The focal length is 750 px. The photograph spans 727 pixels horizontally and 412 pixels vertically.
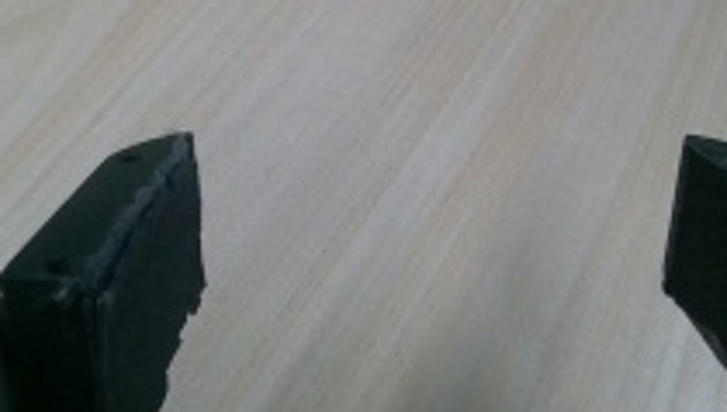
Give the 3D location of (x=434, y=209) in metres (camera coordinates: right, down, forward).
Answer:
(0.015, 0.000, 0.156)

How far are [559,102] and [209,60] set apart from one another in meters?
0.081

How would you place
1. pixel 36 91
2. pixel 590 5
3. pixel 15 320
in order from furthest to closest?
pixel 590 5 → pixel 36 91 → pixel 15 320

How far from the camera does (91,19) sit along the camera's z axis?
6.86 inches

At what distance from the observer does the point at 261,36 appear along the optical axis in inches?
6.91

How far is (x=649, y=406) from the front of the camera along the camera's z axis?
13.8 cm

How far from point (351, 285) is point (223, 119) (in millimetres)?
47

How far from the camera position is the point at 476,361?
0.141 metres

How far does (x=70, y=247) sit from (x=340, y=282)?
7.6 cm

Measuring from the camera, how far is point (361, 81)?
17.0 centimetres

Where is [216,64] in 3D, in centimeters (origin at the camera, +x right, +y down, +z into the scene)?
(-3.4, -3.3, 17.0)

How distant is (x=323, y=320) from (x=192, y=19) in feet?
0.266

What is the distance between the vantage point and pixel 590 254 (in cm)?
15.3

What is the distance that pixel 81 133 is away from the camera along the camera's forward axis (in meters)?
0.159

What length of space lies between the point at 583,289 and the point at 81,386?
10.3 cm

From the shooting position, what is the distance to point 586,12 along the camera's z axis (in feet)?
0.611

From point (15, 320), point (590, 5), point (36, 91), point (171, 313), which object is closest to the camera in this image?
point (15, 320)

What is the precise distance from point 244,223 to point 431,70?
0.187 feet

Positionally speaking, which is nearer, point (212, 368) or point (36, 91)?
point (212, 368)

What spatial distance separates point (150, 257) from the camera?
84mm

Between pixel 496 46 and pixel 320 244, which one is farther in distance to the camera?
pixel 496 46

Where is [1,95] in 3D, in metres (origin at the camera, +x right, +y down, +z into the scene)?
(-0.079, -0.024, 0.162)

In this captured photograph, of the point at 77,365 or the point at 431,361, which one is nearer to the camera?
the point at 77,365
